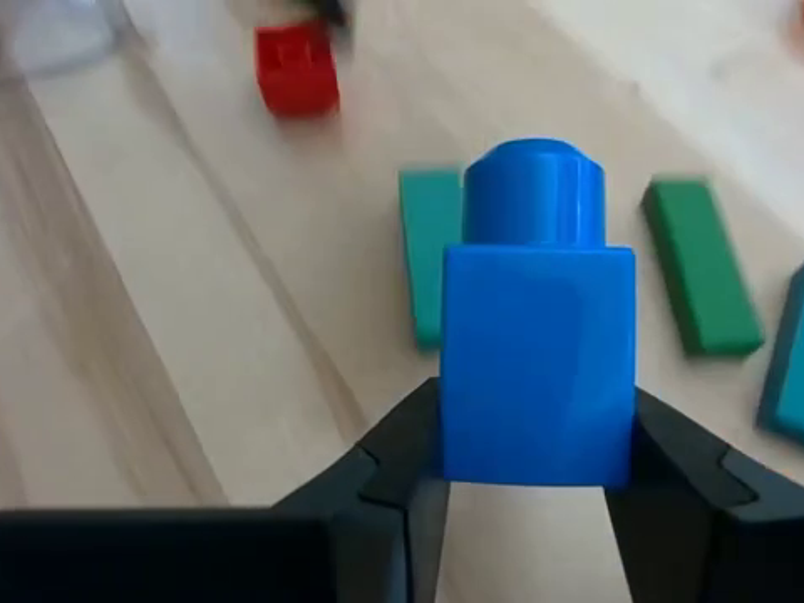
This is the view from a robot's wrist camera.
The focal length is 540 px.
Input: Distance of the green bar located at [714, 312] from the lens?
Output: The distance between the camera and the green bar located at [714, 312] comes out to 18.9 cm.
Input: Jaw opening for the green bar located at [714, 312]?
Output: The estimated width of the green bar located at [714, 312] is 2.7 cm.
